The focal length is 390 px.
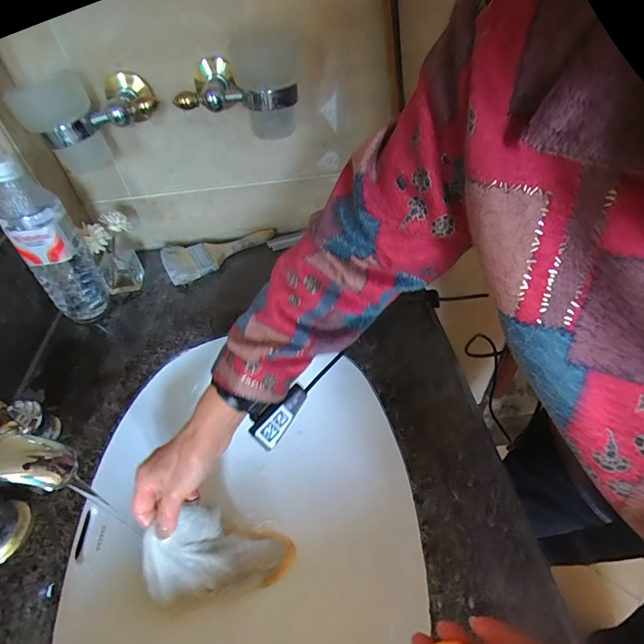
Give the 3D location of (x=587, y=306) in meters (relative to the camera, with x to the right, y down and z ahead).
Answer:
(0.142, -0.008, 0.208)

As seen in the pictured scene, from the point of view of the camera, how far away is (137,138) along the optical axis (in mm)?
552

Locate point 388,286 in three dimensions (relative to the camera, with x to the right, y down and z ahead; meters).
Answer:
(0.061, -0.032, 0.354)

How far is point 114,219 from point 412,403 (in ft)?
1.597

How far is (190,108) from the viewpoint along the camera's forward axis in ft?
1.608

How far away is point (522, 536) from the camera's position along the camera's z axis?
344 millimetres

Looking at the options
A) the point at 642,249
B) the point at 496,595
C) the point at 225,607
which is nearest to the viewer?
the point at 642,249

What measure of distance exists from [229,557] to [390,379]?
279 mm

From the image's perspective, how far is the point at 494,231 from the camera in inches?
8.25

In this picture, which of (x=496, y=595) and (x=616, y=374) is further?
(x=496, y=595)

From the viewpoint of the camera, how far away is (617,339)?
20.5cm

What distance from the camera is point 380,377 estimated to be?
477mm

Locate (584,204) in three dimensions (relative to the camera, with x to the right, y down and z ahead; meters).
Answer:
(0.124, -0.055, 0.184)

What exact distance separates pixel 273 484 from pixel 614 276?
1.531 feet

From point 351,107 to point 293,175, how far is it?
131 mm

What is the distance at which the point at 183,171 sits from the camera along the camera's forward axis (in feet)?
1.961

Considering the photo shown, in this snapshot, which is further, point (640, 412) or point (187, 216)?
point (187, 216)

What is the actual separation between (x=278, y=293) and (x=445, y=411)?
0.230m

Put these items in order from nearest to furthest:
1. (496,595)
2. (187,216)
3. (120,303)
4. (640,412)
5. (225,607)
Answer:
(640,412)
(496,595)
(225,607)
(120,303)
(187,216)

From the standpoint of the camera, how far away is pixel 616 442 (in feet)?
0.718

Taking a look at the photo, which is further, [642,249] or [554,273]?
[554,273]

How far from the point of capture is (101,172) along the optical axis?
1.860 feet

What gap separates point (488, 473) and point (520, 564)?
0.256ft
